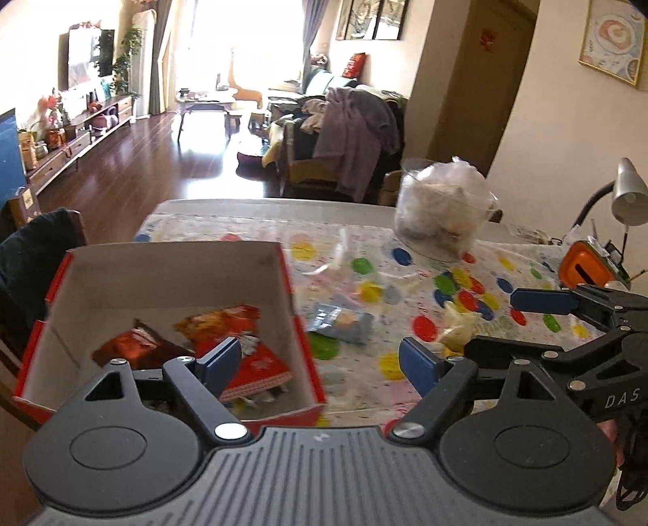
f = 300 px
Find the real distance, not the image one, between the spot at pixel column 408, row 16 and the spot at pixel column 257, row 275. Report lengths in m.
2.57 m.
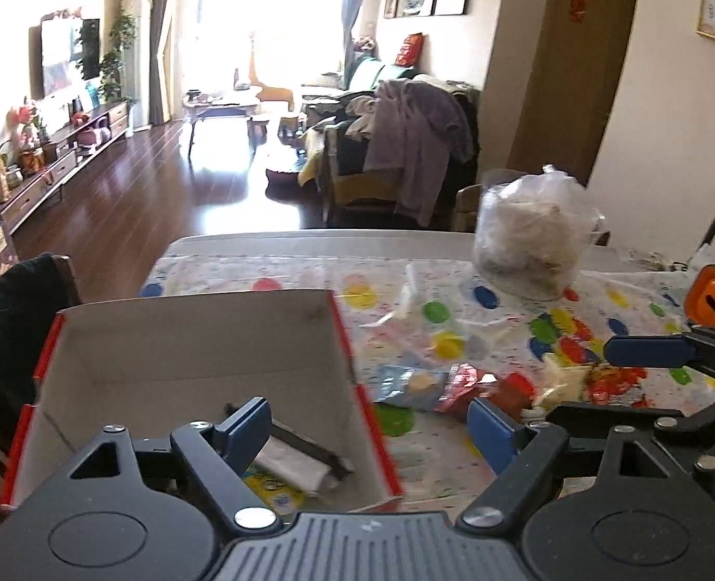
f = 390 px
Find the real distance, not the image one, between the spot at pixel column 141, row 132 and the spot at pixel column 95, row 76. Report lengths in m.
1.00 m.
